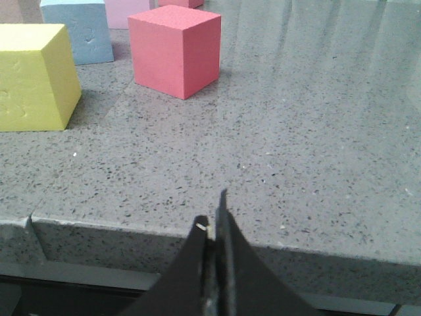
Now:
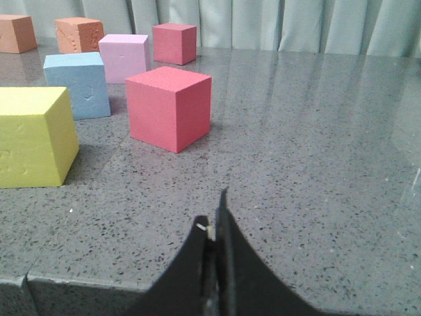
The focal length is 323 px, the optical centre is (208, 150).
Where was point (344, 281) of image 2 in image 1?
[360, 226]
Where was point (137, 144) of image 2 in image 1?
[142, 90]
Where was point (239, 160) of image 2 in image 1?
[250, 107]
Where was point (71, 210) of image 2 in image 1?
[75, 154]
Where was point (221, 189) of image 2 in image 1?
[231, 135]
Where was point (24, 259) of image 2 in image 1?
[28, 200]
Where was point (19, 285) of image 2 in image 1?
[23, 226]
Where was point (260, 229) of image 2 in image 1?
[272, 175]
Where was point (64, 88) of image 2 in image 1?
[62, 25]
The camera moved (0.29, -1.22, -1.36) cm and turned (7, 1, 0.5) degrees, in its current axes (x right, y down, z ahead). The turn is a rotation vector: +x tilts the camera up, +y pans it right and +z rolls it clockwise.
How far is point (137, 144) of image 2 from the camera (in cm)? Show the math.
Same point in image 1: (142, 90)
Lens distortion: small
Corrected for the turn = (142, 90) rotated by (-7, -1, -0.5) degrees = (137, 131)
Parallax in y = 131 - 144 = -13 px
Pixels from centre = 131 - 150 = -19 px
Depth = (focal length × move down - pixels from centre × move ahead) / parallax = (323 × (-1.22) - (-19) × (-1.36)) / (-13) = (-394.06 - 25.84) / (-13) = -419.9 / (-13) = 32.3 cm
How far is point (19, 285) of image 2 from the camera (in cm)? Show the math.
Same point in image 1: (23, 226)
Lens distortion: small
Corrected for the turn = (23, 226) rotated by (-7, -1, -0.5) degrees = (9, 272)
Parallax in y = 272 - 285 = -13 px
Pixels from centre = 272 - 150 = 122 px
Depth = (focal length × move down - pixels from centre × move ahead) / parallax = (323 × (-1.22) - 122 × (-1.36)) / (-13) = (-394.06 - (-165.92)) / (-13) = -228.14 / (-13) = 17.5 cm
